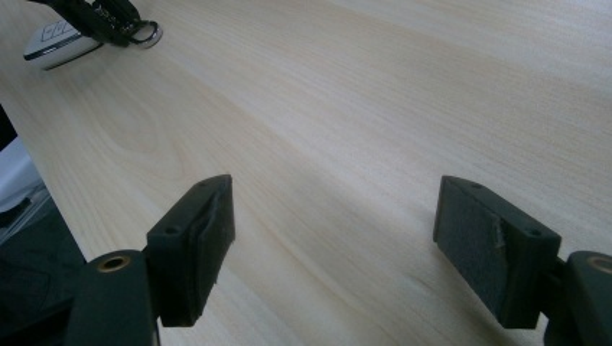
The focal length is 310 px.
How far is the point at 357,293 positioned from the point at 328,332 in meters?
0.017

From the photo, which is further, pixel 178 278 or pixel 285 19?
pixel 285 19

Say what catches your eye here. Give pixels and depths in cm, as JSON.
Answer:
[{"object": "fob", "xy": [58, 43], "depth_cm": 23.5}]

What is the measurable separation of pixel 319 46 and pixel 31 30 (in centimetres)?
30.0

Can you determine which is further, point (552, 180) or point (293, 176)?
point (293, 176)

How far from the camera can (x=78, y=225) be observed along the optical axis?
0.568 feet

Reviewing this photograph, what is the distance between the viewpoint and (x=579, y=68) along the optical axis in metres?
0.122

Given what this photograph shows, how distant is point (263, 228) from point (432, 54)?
4.41 inches

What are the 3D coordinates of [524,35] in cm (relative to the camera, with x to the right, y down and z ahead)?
(9.5, -6.0, 13.5)

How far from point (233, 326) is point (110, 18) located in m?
0.226

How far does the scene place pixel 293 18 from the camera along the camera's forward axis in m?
0.185

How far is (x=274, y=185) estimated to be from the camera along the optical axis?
5.69 inches

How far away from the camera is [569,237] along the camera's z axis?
4.03 inches

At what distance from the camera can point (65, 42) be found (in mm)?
234

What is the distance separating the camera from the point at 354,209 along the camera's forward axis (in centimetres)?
12.9

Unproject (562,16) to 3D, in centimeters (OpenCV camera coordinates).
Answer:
(10.9, -6.7, 13.3)

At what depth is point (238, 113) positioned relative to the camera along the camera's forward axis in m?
0.169

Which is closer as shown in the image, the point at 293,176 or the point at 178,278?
the point at 178,278
